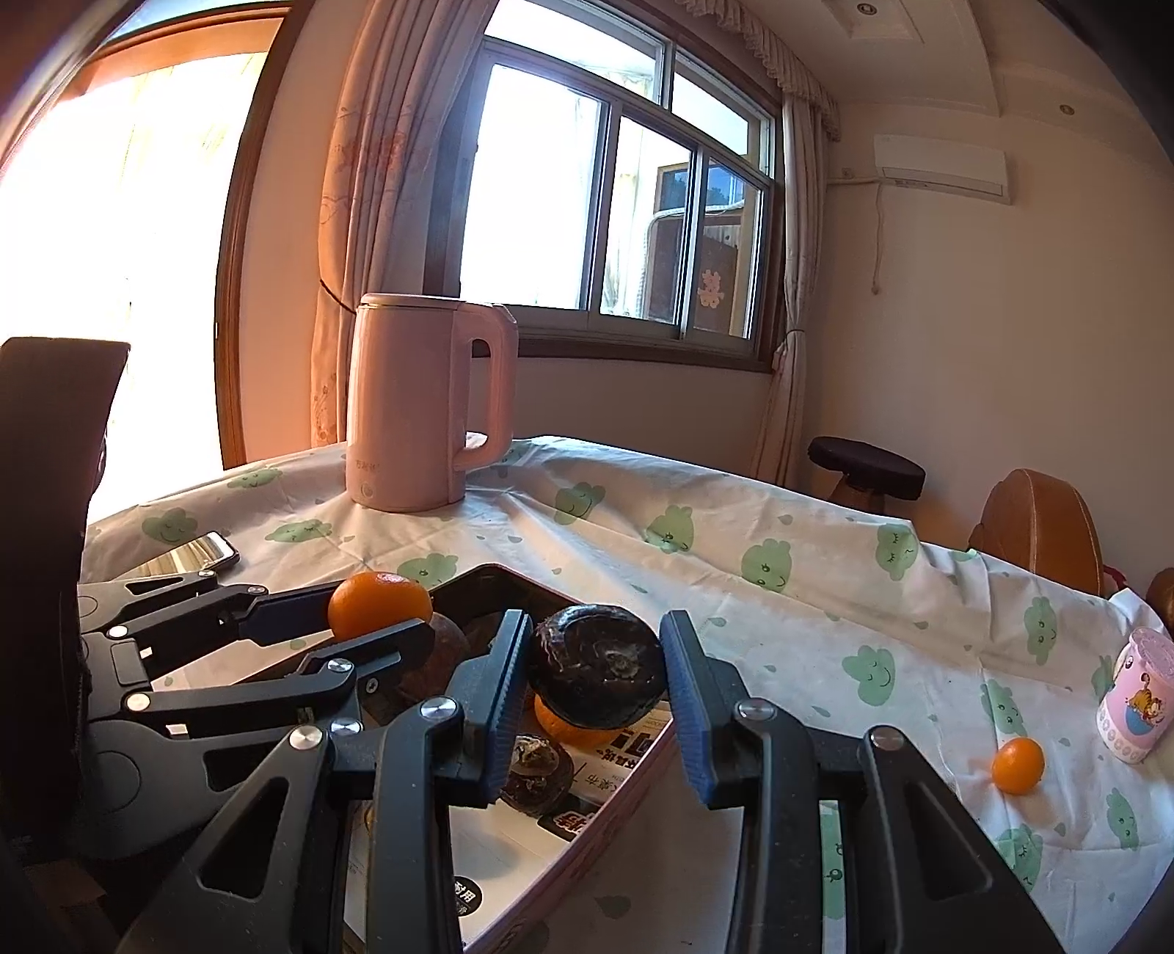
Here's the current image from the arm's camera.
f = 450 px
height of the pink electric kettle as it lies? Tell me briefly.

The pink electric kettle stands 196 millimetres high.

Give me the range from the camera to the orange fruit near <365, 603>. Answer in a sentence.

Along the camera's viewing axis, the orange fruit near <365, 603> is 144 millimetres out.

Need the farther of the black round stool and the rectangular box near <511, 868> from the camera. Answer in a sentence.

From the camera's viewpoint, the farther of the black round stool and the rectangular box near <511, 868> is the black round stool.

